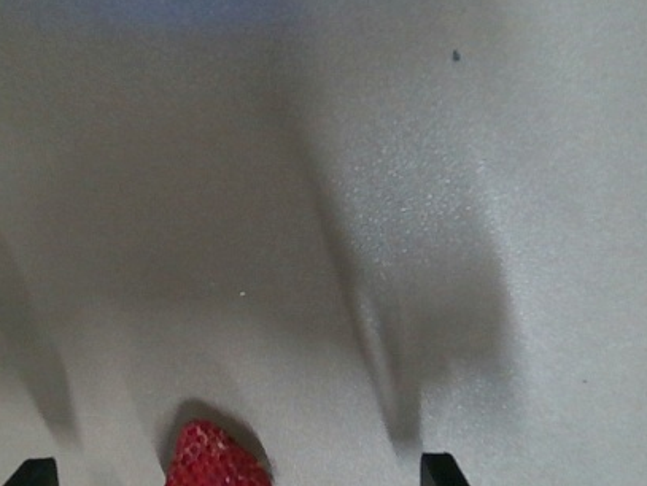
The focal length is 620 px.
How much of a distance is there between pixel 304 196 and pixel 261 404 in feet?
0.182

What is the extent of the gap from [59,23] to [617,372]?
0.158 metres

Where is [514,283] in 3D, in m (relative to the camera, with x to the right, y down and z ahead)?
(0.046, 0.010, 0.151)

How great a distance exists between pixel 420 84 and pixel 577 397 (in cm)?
8.7

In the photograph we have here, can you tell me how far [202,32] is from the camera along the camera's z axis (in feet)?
0.461

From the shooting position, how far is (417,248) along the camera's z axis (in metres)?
0.150

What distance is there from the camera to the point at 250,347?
0.509ft

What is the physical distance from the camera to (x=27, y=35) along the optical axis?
0.461 ft

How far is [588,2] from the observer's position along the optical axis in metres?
0.139

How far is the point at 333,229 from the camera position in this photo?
5.87 inches

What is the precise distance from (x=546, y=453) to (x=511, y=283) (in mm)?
47

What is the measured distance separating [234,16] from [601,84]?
8.3 centimetres

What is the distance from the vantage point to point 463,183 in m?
0.147

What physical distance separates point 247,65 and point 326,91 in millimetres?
19

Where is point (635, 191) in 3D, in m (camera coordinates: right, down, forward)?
(0.072, -0.012, 0.147)

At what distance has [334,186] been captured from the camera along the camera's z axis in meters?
0.147

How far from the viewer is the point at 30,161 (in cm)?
14.6

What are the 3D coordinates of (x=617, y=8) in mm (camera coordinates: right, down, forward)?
(63, -51, 139)
